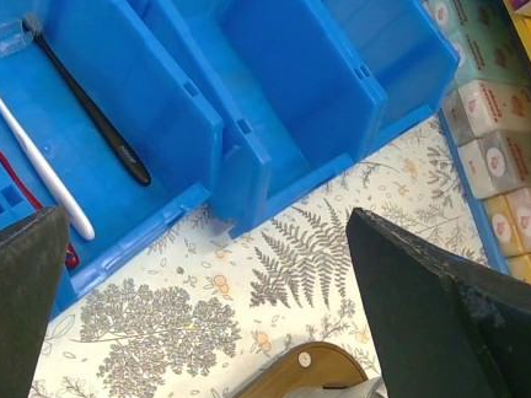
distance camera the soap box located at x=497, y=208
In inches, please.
22.3 in
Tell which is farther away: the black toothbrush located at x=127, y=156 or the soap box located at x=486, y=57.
The soap box
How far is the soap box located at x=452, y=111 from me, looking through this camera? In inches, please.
24.1 in
